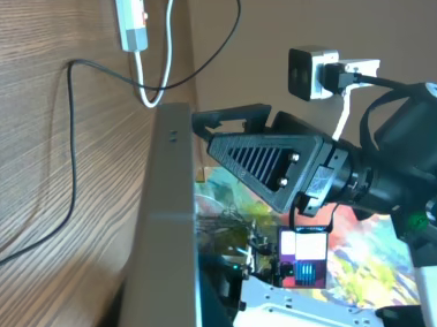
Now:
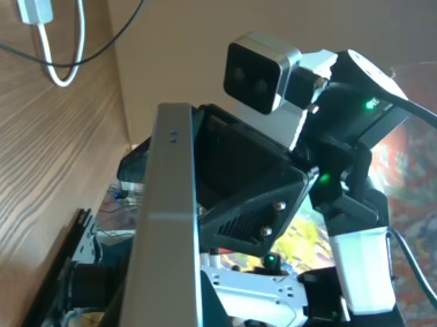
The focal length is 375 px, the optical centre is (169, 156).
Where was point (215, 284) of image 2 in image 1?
[284, 306]
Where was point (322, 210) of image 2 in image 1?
[406, 239]
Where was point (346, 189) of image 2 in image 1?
[432, 219]
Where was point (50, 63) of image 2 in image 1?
[141, 86]
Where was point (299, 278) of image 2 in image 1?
[377, 312]
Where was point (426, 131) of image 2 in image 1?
out of view
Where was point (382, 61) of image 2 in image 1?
out of view
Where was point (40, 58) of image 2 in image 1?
[135, 80]
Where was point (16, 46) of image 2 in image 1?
[117, 70]
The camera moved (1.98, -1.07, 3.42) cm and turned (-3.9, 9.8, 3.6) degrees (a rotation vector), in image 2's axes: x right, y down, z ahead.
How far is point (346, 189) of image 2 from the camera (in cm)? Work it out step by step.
Match in image 1: (432, 219)
Lens distortion: small
Corrected for the turn = (432, 219) rotated by (3.9, -9.8, -3.6) degrees = (347, 175)
Disparity in y = 175 - 189 = -14 px
Pixels from centre = 175 - 156 = 19 px
Depth = (focal length · move down - pixels from centre · move ahead) / disparity = (375 · (-1.07) - 19 · 3.42) / (-14) = (-401.25 - 64.98) / (-14) = -466.23 / (-14) = 33.3 cm
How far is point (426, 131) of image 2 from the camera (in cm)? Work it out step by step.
Match in image 1: out of view, so can't triangulate
Depth by eye ≈ 241.6 cm
